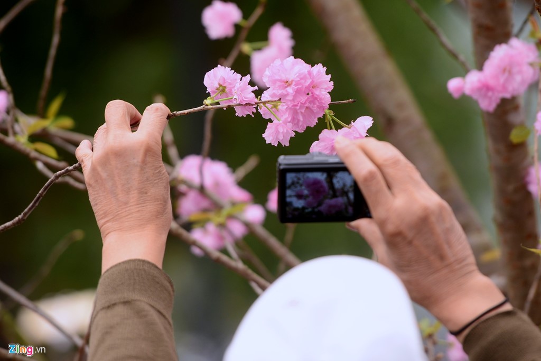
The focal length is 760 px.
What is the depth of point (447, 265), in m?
0.58
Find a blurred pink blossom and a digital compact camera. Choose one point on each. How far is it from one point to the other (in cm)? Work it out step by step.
Blurred pink blossom: pixel (500, 74), depth ≈ 83.3 cm
Digital compact camera: pixel (317, 190), depth ≈ 60.2 cm
Offset across the image ≈ 24.7 cm
Depth offset = 83.3 - 60.2 = 23.1 cm
Distance = √(offset across the image² + depth offset²) = √(24.7² + 23.1²) = 33.8 cm
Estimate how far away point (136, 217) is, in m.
0.57
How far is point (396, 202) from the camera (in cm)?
55.9
